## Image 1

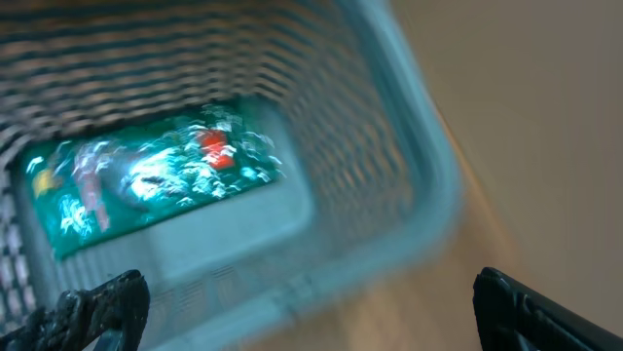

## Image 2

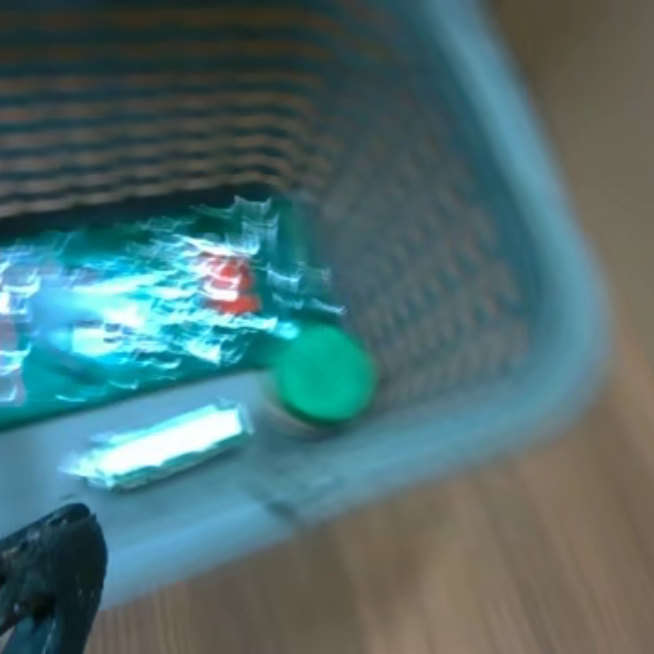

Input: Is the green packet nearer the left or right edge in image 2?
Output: left
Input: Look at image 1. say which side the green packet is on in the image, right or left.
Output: left
